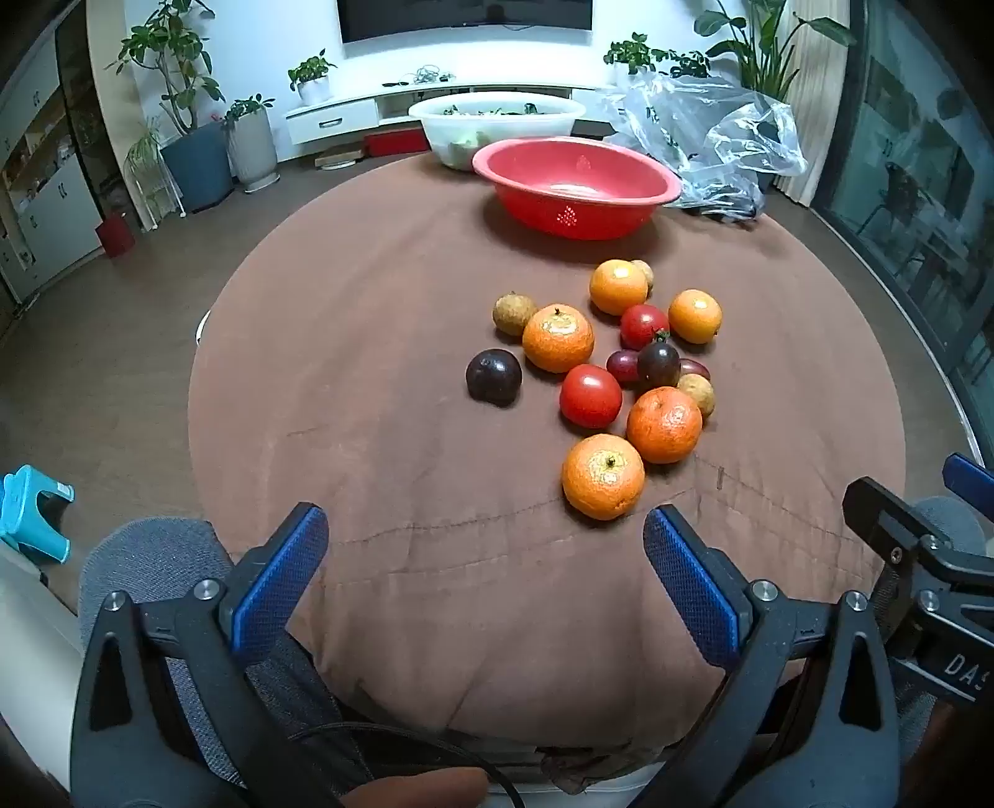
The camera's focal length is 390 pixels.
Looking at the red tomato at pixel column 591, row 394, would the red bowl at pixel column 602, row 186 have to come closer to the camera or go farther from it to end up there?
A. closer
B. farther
A
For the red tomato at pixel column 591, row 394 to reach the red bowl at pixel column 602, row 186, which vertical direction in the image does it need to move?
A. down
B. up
B
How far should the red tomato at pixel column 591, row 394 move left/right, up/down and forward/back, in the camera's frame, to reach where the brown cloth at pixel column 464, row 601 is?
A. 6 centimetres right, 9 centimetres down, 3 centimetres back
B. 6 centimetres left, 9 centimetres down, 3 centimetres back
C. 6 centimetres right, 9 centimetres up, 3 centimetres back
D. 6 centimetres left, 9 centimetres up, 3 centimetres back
B
